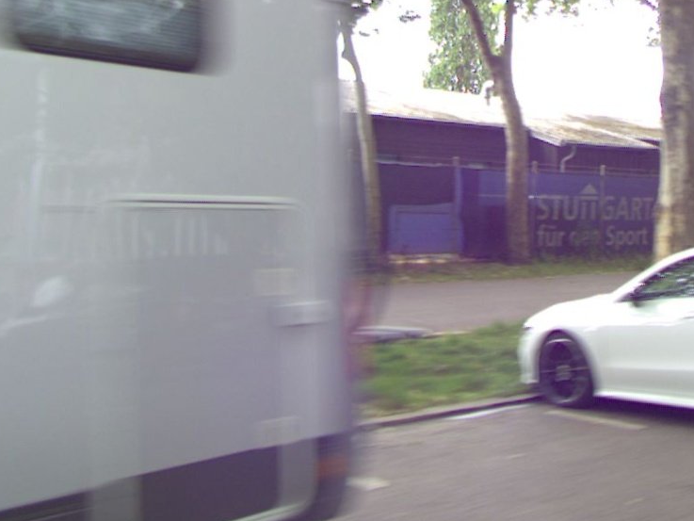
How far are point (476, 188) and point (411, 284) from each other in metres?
4.99

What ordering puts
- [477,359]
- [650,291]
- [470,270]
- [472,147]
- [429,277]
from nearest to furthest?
[650,291] < [477,359] < [429,277] < [470,270] < [472,147]

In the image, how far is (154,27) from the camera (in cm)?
334

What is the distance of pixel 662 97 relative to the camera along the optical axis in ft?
35.9

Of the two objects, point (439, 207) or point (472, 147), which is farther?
point (472, 147)

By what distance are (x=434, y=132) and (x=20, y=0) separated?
75.1ft

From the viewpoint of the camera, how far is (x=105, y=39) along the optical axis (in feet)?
10.6

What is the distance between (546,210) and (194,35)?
1829 centimetres

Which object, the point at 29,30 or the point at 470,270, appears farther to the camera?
the point at 470,270

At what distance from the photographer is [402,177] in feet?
61.1

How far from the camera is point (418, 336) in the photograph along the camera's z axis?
10272 mm

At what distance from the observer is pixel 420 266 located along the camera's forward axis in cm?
1777

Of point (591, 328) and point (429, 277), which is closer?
point (591, 328)

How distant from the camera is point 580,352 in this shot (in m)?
7.92

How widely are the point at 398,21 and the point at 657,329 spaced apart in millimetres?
12423

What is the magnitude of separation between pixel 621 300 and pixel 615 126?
2440cm

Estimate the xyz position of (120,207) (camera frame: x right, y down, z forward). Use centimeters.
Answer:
(-74, -17, 320)

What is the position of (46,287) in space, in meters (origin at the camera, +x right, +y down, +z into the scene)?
(-0.93, 0.08, 3.05)

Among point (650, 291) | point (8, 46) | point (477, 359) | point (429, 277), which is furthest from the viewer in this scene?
point (429, 277)

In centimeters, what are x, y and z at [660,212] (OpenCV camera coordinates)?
(387, -56, 1118)

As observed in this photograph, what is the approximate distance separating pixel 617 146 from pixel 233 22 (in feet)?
84.0

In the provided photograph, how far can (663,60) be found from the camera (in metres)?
11.0

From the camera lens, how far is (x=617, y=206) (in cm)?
2236
